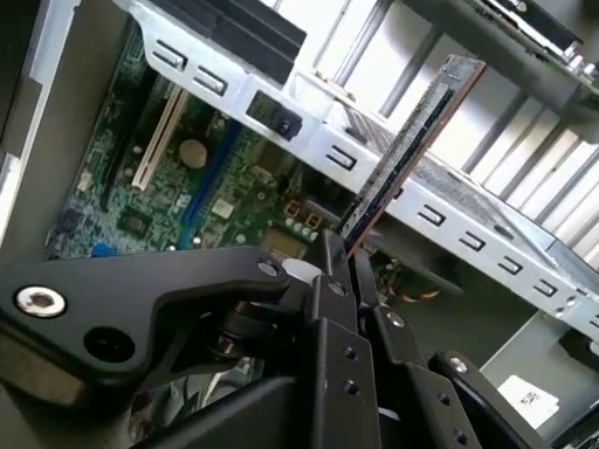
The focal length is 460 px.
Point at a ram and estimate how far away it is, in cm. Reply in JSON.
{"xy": [405, 144], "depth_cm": 14.1}
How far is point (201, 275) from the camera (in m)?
0.093
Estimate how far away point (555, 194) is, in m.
0.364
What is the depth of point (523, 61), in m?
0.315
